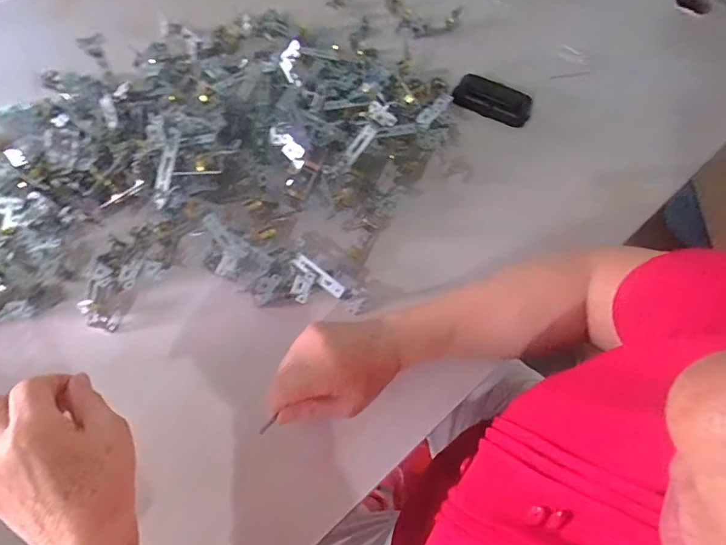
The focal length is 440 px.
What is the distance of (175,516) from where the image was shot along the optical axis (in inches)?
15.70

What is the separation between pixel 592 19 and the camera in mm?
929

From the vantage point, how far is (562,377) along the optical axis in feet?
1.014

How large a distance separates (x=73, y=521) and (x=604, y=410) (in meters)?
0.328

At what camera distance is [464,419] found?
576mm

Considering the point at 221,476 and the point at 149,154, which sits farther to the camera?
the point at 149,154

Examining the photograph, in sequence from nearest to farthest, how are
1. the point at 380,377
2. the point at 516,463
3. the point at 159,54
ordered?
the point at 516,463
the point at 380,377
the point at 159,54

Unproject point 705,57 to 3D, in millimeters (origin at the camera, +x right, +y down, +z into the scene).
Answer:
(598, -375, 764)

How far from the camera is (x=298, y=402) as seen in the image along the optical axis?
1.228ft

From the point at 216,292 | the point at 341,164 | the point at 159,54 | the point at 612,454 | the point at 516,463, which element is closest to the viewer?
the point at 612,454

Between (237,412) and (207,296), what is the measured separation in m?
0.125

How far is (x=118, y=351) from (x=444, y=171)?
42.6 centimetres

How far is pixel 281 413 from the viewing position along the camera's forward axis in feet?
1.253

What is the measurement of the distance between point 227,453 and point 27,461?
0.192 m

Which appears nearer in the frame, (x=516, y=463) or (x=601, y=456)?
(x=601, y=456)

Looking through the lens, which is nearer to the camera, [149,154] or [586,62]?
[149,154]

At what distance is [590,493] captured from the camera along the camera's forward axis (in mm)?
236

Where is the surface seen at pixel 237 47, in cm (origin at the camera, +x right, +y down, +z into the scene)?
(-19.9, -35.5, 69.2)

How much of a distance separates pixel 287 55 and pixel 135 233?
0.311m

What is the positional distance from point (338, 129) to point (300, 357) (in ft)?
0.974

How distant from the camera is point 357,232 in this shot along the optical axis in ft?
1.708

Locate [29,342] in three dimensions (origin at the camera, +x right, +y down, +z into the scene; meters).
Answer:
(-0.348, 0.073, 0.458)

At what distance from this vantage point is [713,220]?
1.243 meters
